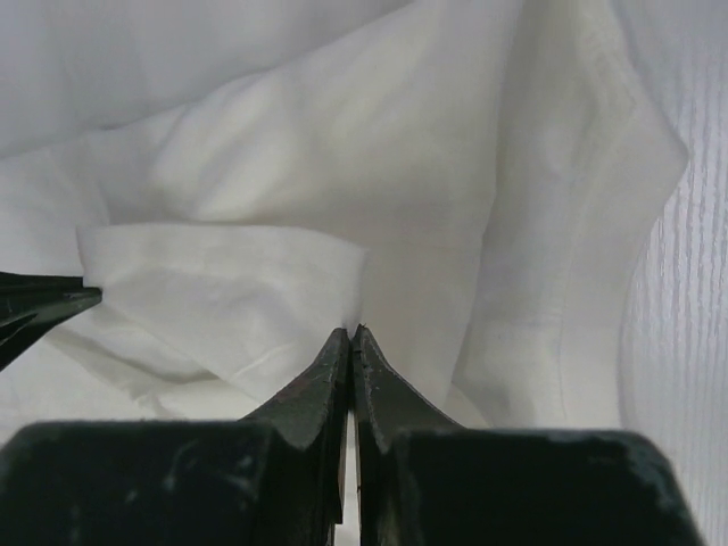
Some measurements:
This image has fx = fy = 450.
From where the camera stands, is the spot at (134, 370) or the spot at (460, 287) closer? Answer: spot at (460, 287)
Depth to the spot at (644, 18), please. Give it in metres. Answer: 0.135
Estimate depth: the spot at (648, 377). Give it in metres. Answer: 0.166
